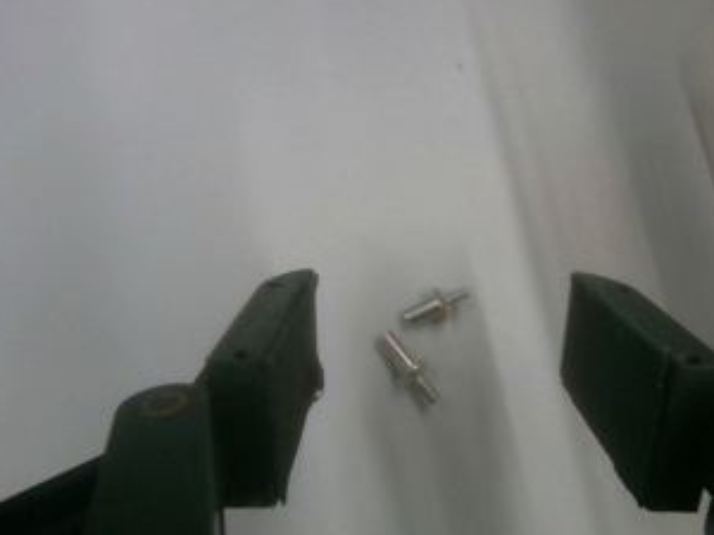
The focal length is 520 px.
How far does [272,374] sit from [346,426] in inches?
2.71

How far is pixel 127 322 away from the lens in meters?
0.137

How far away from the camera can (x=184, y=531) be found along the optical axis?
48 millimetres

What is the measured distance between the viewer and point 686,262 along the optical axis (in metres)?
0.144

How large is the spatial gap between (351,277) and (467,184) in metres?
0.043

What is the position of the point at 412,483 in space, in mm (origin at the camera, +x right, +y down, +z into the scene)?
(14, 55, 129)

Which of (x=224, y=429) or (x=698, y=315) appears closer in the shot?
(x=224, y=429)

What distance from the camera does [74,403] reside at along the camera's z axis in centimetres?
13.2

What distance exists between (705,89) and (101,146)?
18.4 centimetres

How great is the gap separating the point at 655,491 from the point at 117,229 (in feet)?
0.443

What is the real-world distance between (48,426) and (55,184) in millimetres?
63

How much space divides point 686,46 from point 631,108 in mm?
32

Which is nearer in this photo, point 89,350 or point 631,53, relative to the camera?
point 89,350

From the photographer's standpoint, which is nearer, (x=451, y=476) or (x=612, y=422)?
(x=612, y=422)

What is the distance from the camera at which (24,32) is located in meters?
0.155

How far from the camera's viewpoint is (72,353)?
13.5 cm

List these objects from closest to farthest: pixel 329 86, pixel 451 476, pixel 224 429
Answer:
pixel 224 429
pixel 451 476
pixel 329 86

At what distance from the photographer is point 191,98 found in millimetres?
152

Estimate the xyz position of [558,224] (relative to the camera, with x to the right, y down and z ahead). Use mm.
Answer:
(58, -12, 146)

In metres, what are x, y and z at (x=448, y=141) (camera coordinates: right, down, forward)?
(0.027, -0.037, 0.151)

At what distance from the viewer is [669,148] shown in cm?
15.3

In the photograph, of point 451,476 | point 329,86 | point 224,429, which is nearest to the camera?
point 224,429

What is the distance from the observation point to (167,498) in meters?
0.052
